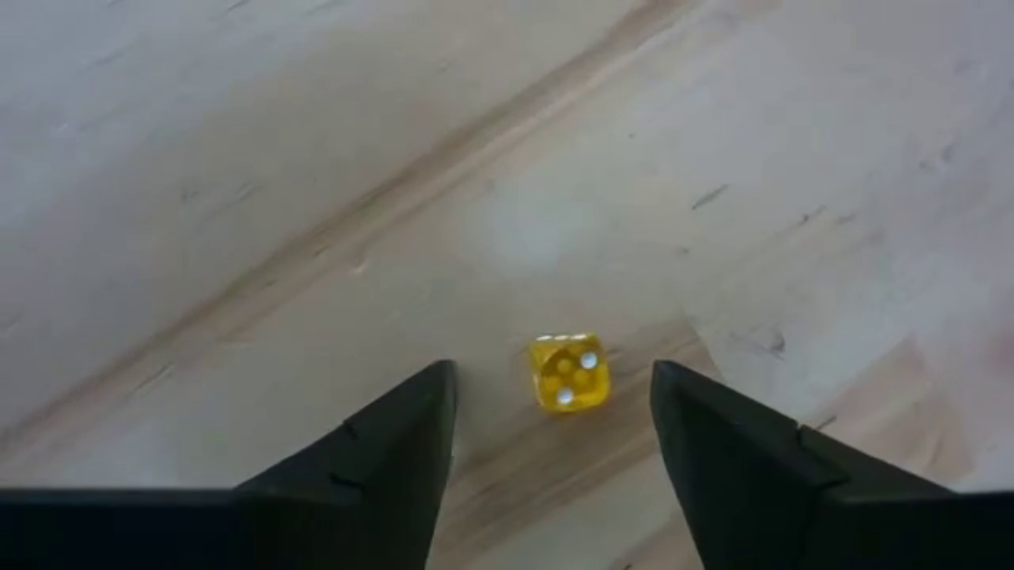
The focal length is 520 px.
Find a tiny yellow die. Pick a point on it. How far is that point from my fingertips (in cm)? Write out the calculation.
Where the fingertips would meet: at (559, 379), depth ≈ 11.0 cm
Tiny yellow die: at (567, 357), depth ≈ 10.6 cm
Forward = object depth - fingertip depth = 10.6 - 11.0 = -0.4 cm
Right of the fingertips ≈ 0.2 cm
Down from the fingertips ≈ -0.5 cm
Straight-line distance = √(forward² + right² + down²) = √((-0.4)² + 0.2² + (-0.5)²) = 0.7 cm
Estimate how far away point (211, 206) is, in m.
0.097
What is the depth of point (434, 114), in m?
0.102
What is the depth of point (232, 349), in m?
0.100
